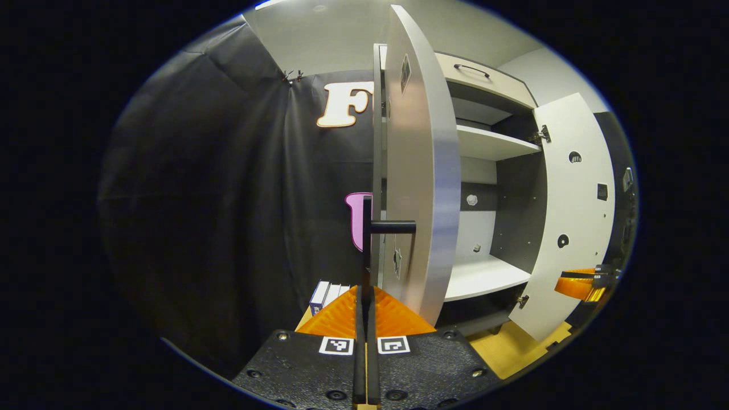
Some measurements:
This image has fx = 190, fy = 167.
further back: pixel (284, 160) or pixel (349, 296):
pixel (284, 160)
viewer distance to pixel (431, 292) (mm):
93
Euclidean distance pixel (243, 195) to pixel (349, 296) (mm):
470
range to pixel (230, 148) (mm):
357
d(pixel (284, 160), pixel (230, 148)) (mm):
254
